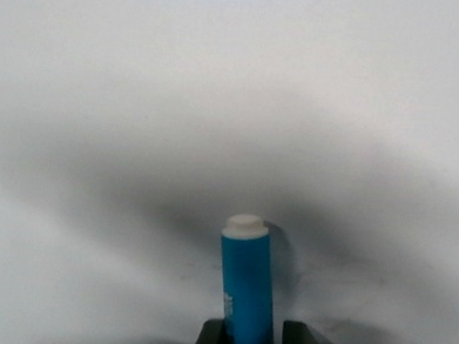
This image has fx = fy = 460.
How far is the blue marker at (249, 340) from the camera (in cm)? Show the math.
True size ≈ 1.3 cm
Edge pixels: (231, 341), (272, 339)
Apparent size = sqrt((272 - 231)^2 + (341 - 339)^2) = 41 px
Distance = focal length * true size / apparent size = 460 * 1.3 / 41 = 14.6 cm
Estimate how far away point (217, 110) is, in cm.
15.1
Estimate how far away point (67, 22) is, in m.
0.148
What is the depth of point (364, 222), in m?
0.156
